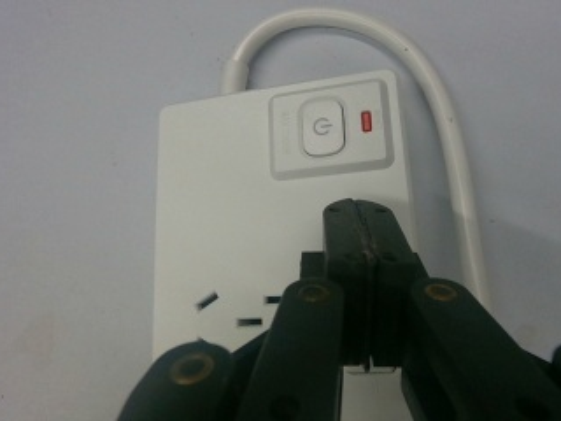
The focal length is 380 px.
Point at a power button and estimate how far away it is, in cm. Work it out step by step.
Pixel: (323, 132)
Edge pixels: (321, 100), (324, 154)
Size in the image = sqrt((324 - 321)^2 + (154 - 100)^2) = 54 px
True size: about 1.7 cm
Depth = focal length * true size / size in the image = 380 * 1.7 / 54 = 12.0 cm
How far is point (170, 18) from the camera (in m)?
0.17
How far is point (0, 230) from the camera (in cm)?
17.7
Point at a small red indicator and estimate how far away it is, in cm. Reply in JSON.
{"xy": [365, 113], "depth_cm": 11.5}
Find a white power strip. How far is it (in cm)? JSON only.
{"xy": [274, 151], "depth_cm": 12.0}
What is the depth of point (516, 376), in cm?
5.2
